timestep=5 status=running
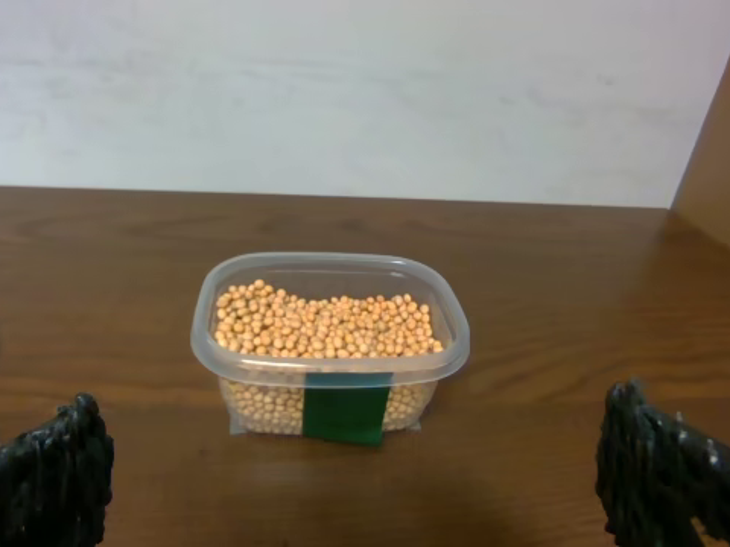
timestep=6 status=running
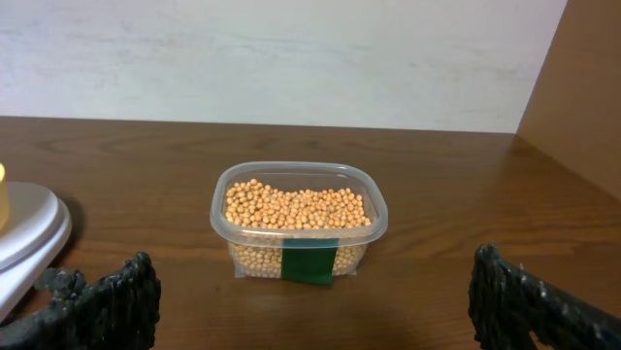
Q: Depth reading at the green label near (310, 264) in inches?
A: ~11.0 inches
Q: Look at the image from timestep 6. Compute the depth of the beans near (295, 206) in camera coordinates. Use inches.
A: ~12.0 inches
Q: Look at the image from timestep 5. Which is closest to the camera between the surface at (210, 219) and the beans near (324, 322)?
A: the beans near (324, 322)
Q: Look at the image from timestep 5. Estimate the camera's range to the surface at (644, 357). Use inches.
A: ~15.9 inches
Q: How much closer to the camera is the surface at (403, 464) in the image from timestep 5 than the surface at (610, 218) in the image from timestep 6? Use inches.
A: 5.7 inches
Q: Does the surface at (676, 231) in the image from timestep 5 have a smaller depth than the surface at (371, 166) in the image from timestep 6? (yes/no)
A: no
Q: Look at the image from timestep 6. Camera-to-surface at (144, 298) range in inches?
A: ~3.5 inches
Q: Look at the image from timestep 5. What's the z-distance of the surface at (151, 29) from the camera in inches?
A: ~19.5 inches
